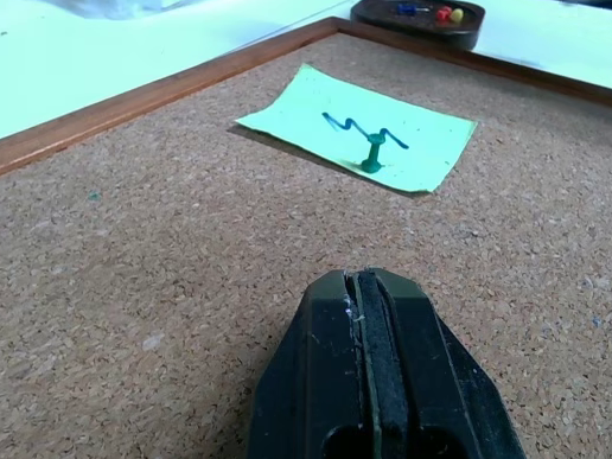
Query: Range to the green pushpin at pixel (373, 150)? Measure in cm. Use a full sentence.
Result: The distance between the lens and the green pushpin at pixel (373, 150) is 16.6 centimetres.
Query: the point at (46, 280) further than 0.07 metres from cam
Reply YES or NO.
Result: YES.
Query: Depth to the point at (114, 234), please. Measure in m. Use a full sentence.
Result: The range from the camera to the point at (114, 234) is 0.137 metres.
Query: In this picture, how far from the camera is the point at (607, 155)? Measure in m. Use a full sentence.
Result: The estimated depth of the point at (607, 155) from the camera is 0.189 metres.
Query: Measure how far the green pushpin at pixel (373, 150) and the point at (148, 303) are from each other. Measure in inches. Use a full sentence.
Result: The 3D distance between the green pushpin at pixel (373, 150) and the point at (148, 303) comes to 3.6 inches.
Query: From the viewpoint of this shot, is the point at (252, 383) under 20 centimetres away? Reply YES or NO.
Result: YES.
